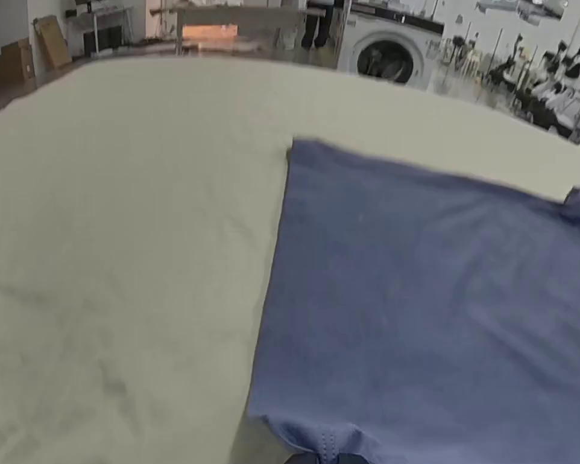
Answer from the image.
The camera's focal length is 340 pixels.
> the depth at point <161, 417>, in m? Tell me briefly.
The range from the camera to point <161, 417> is 0.175 m.
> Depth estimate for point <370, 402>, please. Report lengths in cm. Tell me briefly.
From the viewpoint of this photo, point <370, 402> is 19.4 cm away.
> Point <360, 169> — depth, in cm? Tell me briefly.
In camera coordinates, point <360, 169> has a depth of 43.4 cm.
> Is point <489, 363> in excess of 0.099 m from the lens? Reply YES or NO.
YES
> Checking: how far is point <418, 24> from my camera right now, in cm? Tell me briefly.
Point <418, 24> appears at a camera distance of 177.4 cm.
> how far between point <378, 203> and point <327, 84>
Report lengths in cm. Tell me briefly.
A straight line from point <378, 203> to point <327, 84> would be 57.7 cm long.
